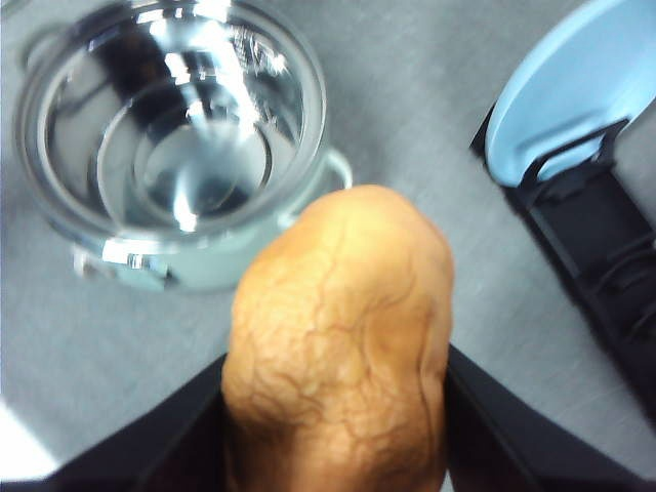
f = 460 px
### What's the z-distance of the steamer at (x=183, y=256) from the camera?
approximately 340 millimetres

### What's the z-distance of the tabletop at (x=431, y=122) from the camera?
approximately 521 millimetres

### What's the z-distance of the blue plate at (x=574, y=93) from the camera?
approximately 436 millimetres

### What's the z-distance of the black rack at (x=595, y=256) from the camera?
approximately 466 millimetres

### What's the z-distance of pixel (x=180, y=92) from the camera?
approximately 463 millimetres

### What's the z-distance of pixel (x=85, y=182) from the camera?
approximately 406 millimetres

